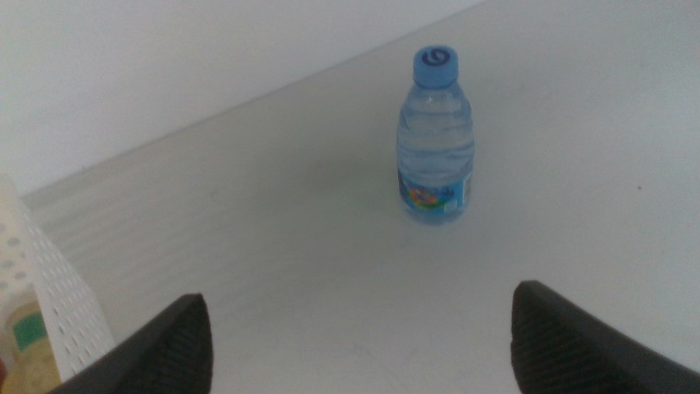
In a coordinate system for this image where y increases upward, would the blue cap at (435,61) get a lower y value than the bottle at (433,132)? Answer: No
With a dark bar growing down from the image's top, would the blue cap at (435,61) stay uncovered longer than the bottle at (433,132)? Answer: No
